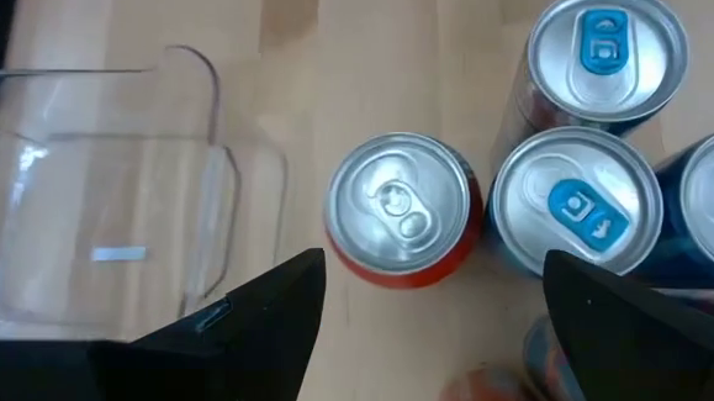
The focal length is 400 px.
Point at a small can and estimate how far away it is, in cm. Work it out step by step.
Location: (402, 204)
Opposite edges: (324, 210), (481, 210)
Span in the image = 481 - 324 = 157 px
Physical span: about 5.8 cm
Distance from the camera = focal length * physical span / span in the image = 400 * 5.8 / 157 = 14.8 cm
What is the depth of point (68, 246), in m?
0.300
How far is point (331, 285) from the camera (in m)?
0.266
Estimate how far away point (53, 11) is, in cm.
34.7
